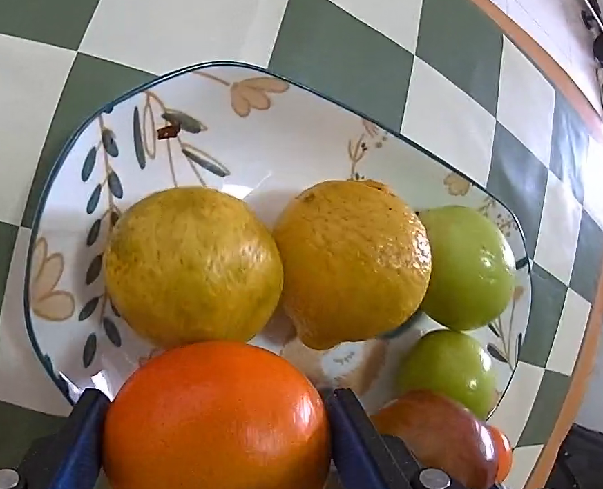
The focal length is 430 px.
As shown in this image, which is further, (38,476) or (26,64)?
(26,64)

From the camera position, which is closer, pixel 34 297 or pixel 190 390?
pixel 190 390

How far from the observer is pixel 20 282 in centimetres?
13.7

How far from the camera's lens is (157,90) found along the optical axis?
0.435ft

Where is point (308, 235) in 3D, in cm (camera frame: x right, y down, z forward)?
(0.2, -0.3, 13.6)

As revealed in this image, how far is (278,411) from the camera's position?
9.1 centimetres

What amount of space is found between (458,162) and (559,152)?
14.6 cm

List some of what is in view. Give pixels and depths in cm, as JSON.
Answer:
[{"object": "plate", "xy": [74, 202], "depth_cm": 12.7}]

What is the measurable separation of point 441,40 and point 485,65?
0.143 feet

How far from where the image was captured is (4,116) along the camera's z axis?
129mm

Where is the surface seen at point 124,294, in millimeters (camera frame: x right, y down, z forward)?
(-50, 14, 111)

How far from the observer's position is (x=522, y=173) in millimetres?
276

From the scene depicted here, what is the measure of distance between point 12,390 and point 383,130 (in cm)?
19.3

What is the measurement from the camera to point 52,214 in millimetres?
119

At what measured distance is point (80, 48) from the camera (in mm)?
141

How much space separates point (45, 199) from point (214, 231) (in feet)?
0.188

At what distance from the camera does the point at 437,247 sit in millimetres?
177

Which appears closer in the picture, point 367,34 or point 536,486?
point 367,34
